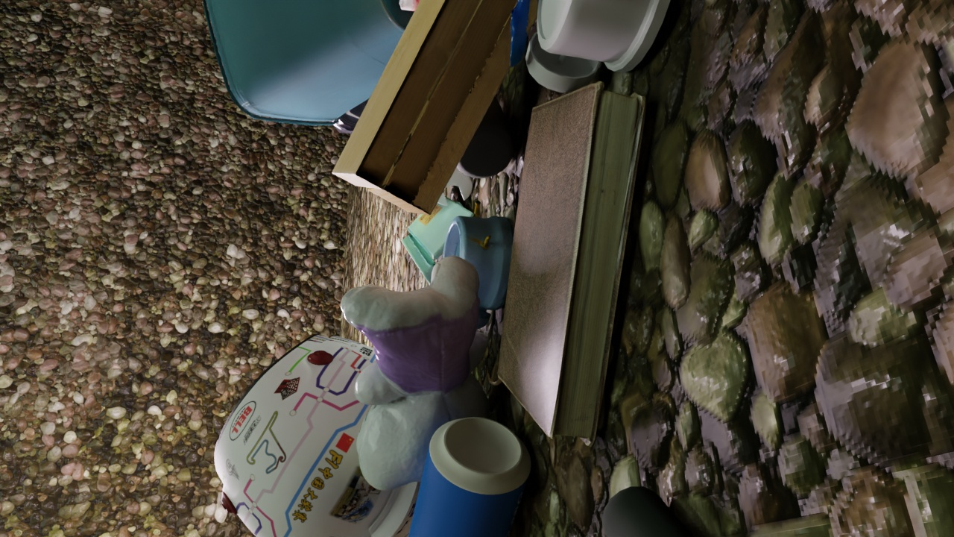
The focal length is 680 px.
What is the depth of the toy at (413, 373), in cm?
58.4
